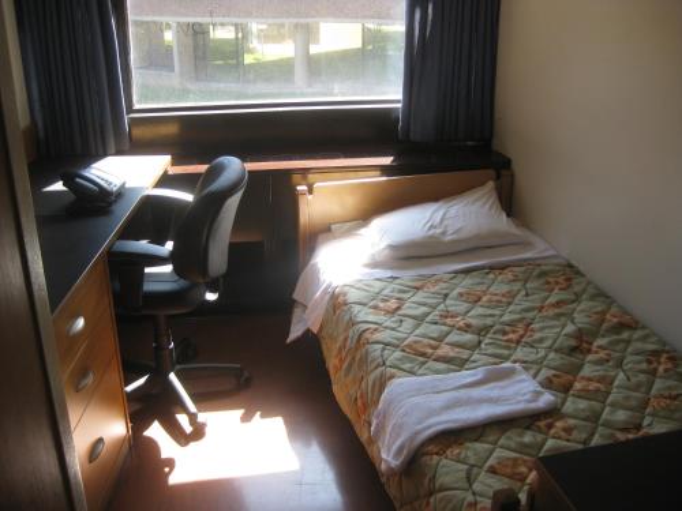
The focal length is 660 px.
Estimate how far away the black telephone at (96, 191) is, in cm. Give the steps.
Edge pixels: (61, 182), (125, 182)
Physical size across the view ≈ 20.8 cm
Apparent size = 125 - 61 = 64 px
Depth = focal length * physical size / apparent size = 660 * 20.8 / 64 = 214.5 cm
